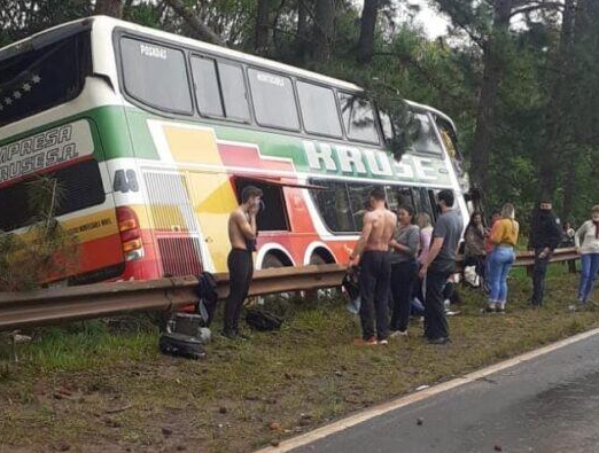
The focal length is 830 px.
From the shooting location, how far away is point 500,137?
23.8 metres

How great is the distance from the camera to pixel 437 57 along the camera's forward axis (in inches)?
793

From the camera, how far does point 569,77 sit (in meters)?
23.0

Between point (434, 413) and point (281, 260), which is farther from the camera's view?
point (281, 260)

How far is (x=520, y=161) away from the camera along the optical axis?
2479 cm

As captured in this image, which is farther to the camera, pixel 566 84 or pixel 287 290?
pixel 566 84

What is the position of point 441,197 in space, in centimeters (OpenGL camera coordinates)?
(165, 34, -977)

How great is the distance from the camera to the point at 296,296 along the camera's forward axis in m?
11.7

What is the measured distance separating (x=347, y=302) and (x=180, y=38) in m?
4.75

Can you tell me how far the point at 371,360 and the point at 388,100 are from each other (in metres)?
6.49

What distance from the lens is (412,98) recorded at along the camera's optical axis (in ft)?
53.6

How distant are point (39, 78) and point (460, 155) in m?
10.1

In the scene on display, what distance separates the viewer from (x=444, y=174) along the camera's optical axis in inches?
637

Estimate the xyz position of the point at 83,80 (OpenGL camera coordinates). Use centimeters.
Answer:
(-228, 154, -869)

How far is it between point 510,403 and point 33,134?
573cm

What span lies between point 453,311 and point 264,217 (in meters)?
3.67

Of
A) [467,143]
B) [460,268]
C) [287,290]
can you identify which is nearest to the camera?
[287,290]

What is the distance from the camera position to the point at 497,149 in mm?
24152

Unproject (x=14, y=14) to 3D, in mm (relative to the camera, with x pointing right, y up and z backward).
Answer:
(-7546, 5614, -21668)

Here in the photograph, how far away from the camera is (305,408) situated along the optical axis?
6442 mm

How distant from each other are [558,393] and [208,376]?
2993 millimetres

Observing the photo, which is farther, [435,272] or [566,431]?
[435,272]

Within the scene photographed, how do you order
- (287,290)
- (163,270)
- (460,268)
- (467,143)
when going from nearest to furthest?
(163,270) < (287,290) < (460,268) < (467,143)
